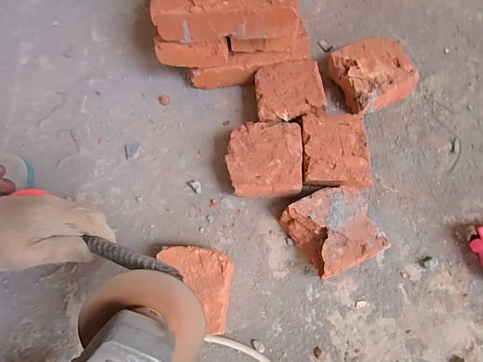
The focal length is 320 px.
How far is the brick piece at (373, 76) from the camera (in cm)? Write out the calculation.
Edge pixels: (337, 85), (406, 53)
True span: about 12.3 cm
Apparent span = sqrt((406 - 337)^2 + (85 - 53)^2) = 76 px
Depth = focal length * true span / apparent span = 320 * 12.3 / 76 = 51.8 cm
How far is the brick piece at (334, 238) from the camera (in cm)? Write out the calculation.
Edge pixels: (292, 241), (365, 201)
True span: about 11.5 cm
Apparent span = sqrt((365 - 292)^2 + (241 - 201)^2) = 83 px
Depth = focal length * true span / apparent span = 320 * 11.5 / 83 = 44.3 cm
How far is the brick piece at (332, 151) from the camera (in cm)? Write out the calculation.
Edge pixels: (336, 114), (336, 186)
True span: about 10.6 cm
Apparent span = 186 - 114 = 72 px
Depth = focal length * true span / apparent span = 320 * 10.6 / 72 = 47.1 cm
